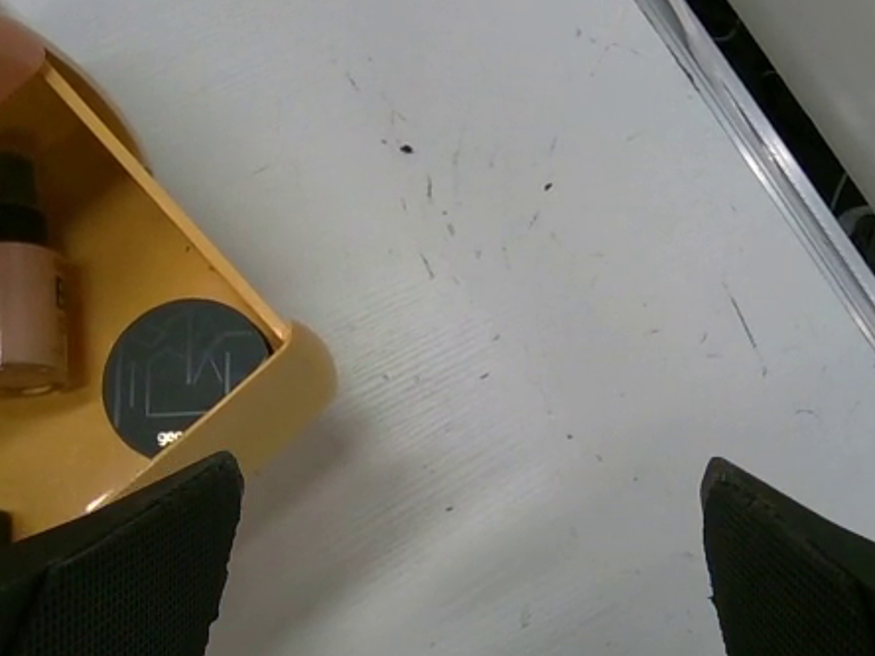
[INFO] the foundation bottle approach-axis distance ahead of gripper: 12.1 centimetres
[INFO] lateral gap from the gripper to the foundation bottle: left: 17.3 centimetres
